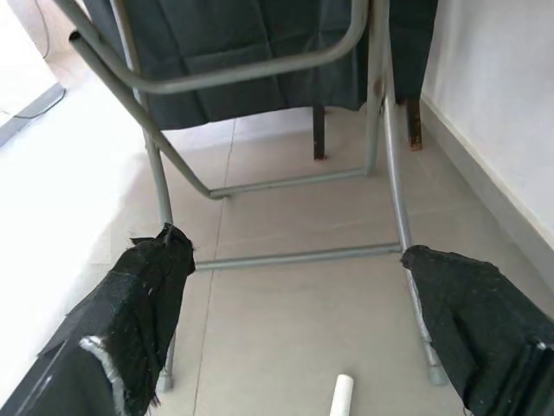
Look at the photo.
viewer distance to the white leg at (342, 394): 56 centimeters
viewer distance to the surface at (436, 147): 104 centimeters
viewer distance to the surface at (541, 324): 6 centimeters
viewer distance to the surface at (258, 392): 62 centimeters
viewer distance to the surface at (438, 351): 9 centimeters
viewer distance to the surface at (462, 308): 8 centimeters
